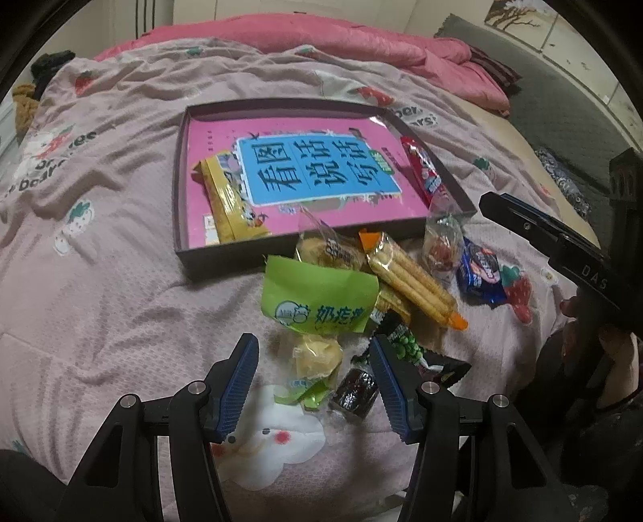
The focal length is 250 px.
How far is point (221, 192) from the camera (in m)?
0.176
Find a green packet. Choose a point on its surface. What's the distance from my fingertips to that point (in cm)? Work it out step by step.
Where the fingertips would meet: at (315, 339), depth: about 13.1 cm
Green packet: at (309, 298), depth: about 13.4 cm
Forward = object depth - fingertip depth = 13.4 - 13.1 = 0.3 cm
Right of the fingertips: about -0.4 cm
Down from the fingertips: about -2.2 cm
Straight-line distance = sqrt(forward^2 + right^2 + down^2) = sqrt(0.3^2 + (-0.4)^2 + (-2.2)^2) = 2.3 cm
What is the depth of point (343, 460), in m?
0.133
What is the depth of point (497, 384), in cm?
16.7
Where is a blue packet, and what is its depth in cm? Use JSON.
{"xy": [478, 272], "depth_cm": 20.5}
